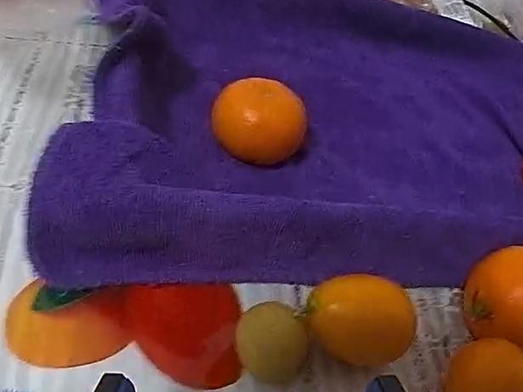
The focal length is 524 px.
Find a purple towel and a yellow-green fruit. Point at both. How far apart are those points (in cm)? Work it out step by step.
Purple towel: at (387, 106), depth ≈ 29.3 cm
Yellow-green fruit: at (272, 342), depth ≈ 16.1 cm
Offset across the image ≈ 13.6 cm
Depth offset = 29.3 - 16.1 = 13.2 cm
Distance = √(offset across the image² + depth offset²) = √(13.6² + 13.2²) = 19.0 cm
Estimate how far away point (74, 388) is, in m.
0.153
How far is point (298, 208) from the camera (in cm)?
17.3
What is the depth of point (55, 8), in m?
0.276
